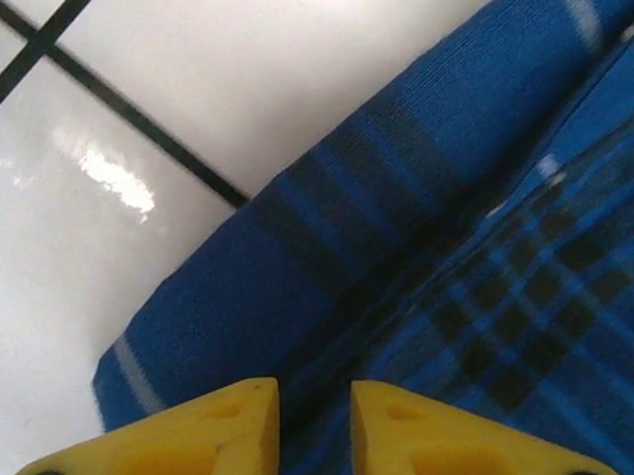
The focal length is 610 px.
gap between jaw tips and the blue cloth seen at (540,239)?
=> Roughly 0.06 metres.
